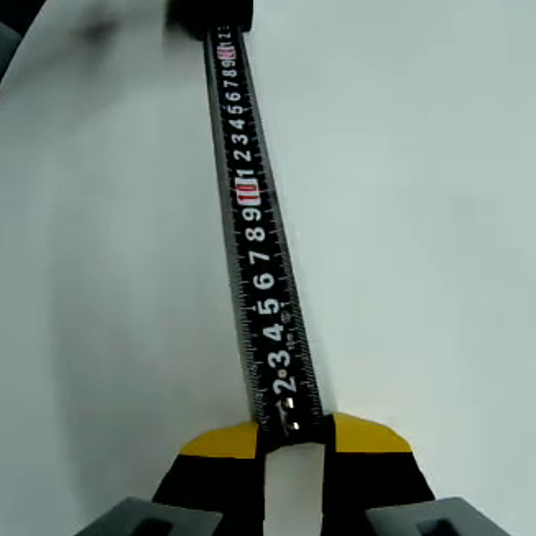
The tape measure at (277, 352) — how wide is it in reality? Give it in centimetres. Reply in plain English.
That'd be about 2.1 cm.
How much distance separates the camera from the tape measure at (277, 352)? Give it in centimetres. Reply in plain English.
11.3 cm.
